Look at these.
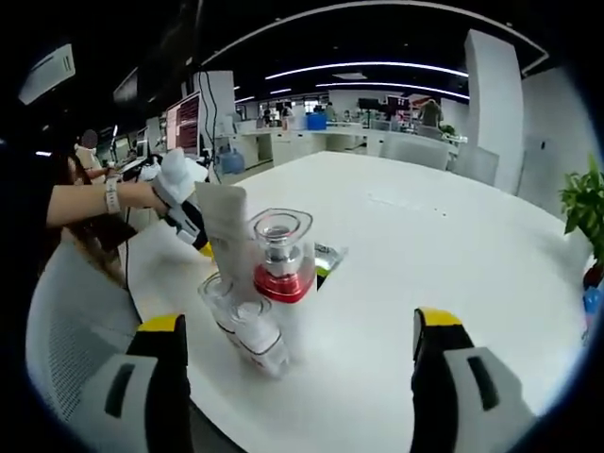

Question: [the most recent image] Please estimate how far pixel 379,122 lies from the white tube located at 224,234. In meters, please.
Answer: 3.8 metres

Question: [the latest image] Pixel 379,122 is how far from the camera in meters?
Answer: 3.1 metres

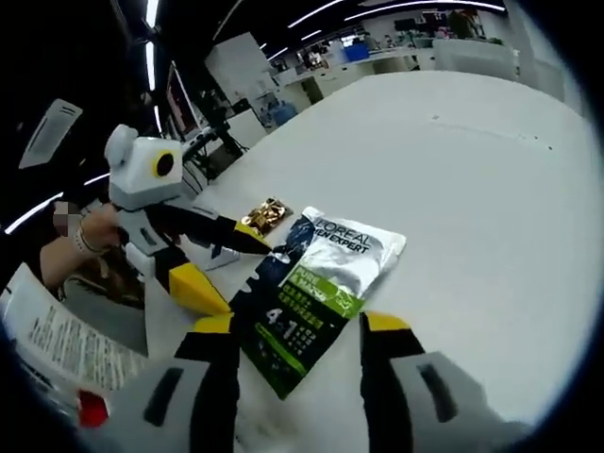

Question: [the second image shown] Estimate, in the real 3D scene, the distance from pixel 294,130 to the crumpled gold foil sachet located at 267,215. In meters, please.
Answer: 0.3 metres

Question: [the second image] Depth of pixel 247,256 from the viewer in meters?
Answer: 0.2 metres

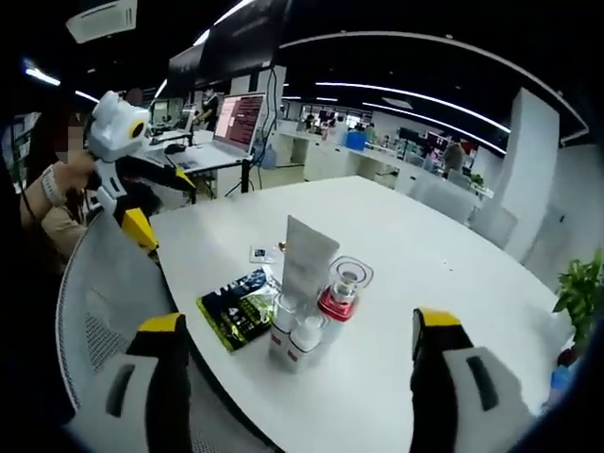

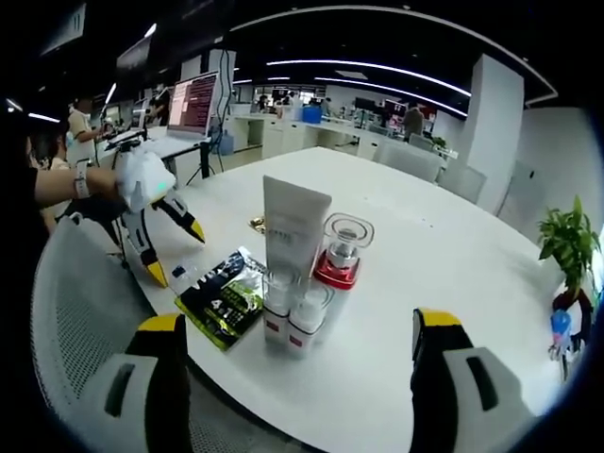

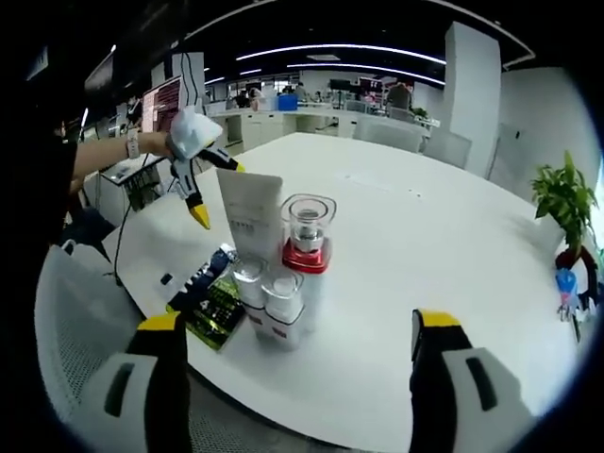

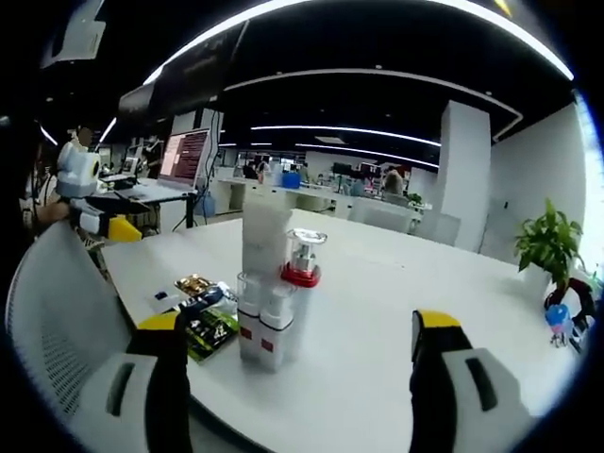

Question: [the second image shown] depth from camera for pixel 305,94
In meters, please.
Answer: 3.0 metres

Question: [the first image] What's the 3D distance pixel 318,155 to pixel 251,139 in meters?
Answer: 2.9 metres

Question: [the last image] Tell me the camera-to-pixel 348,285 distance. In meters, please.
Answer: 0.4 metres

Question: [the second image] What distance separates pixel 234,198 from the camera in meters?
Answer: 0.4 metres

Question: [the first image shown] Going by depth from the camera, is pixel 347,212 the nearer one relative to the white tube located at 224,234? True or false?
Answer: false

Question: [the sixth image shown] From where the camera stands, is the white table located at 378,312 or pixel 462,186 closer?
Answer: the white table located at 378,312

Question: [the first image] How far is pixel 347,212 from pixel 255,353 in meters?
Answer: 0.4 metres

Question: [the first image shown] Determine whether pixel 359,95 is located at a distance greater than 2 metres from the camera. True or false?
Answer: true

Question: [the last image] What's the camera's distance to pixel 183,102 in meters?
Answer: 0.5 metres

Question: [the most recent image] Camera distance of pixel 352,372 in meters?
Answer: 0.2 metres

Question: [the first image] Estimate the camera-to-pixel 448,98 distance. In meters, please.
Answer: 3.4 metres

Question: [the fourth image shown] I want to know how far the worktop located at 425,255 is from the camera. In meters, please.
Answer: 0.4 metres

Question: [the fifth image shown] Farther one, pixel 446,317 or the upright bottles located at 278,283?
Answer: the upright bottles located at 278,283

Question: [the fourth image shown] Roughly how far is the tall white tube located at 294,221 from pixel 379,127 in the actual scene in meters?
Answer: 3.8 metres

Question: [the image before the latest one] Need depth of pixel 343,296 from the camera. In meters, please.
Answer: 0.3 metres

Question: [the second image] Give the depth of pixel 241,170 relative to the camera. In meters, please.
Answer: 0.4 metres

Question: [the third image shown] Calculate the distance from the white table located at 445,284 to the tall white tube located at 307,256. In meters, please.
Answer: 0.4 metres

